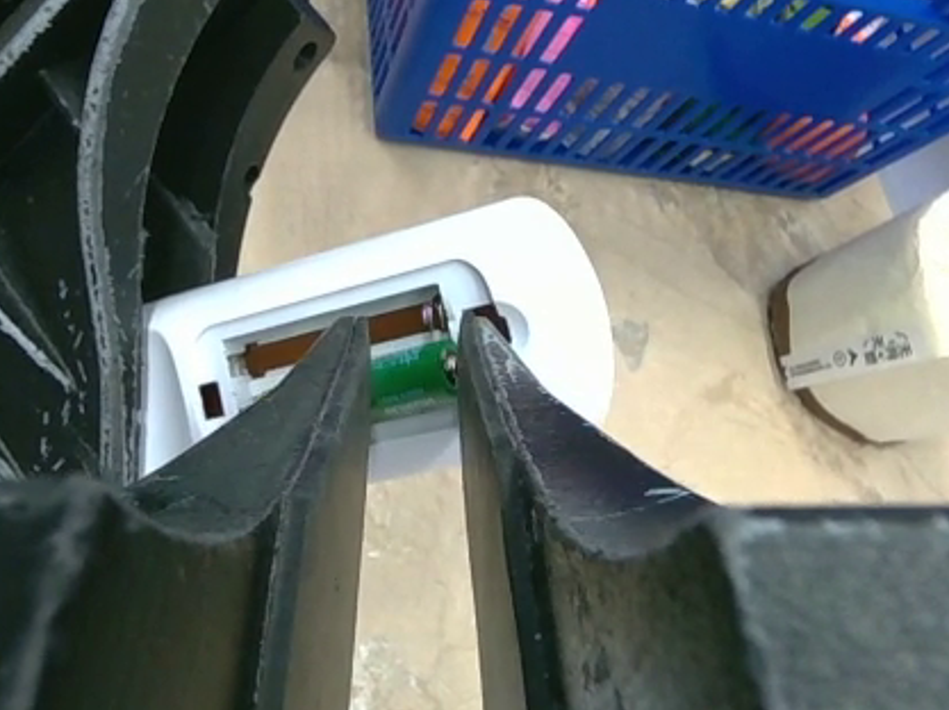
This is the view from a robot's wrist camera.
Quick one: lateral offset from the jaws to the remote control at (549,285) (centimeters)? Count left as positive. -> -2.4
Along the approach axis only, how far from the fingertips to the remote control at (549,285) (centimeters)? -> 1.1
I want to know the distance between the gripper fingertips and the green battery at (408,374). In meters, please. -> 0.012
